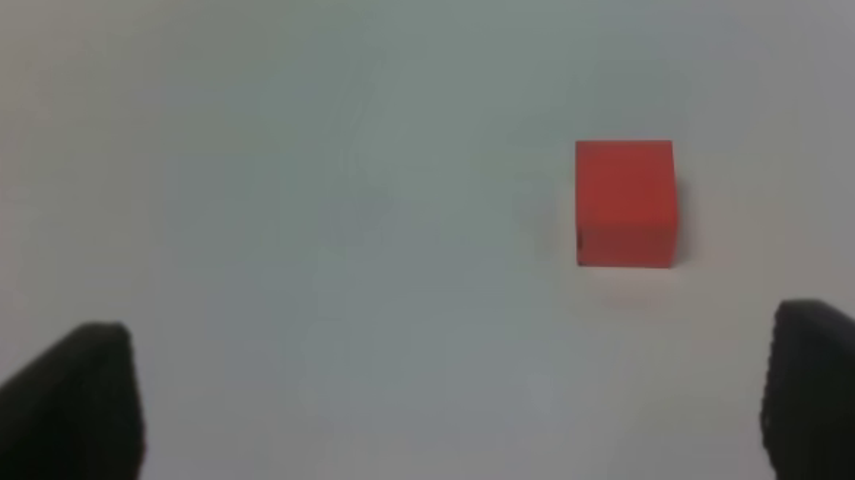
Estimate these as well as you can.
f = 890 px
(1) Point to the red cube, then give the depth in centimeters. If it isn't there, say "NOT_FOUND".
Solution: (626, 200), 35 cm
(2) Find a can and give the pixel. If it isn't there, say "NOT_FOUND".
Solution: NOT_FOUND
